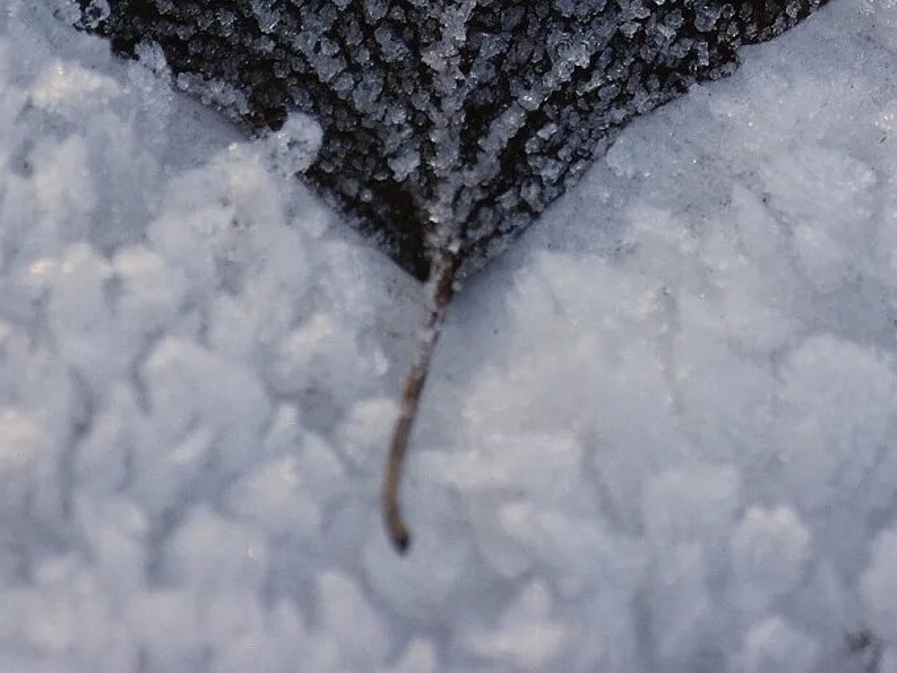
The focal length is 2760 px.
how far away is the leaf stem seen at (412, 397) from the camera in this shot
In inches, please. It's 5.3in away.
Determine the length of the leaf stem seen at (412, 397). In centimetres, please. Approximately 1.5cm.
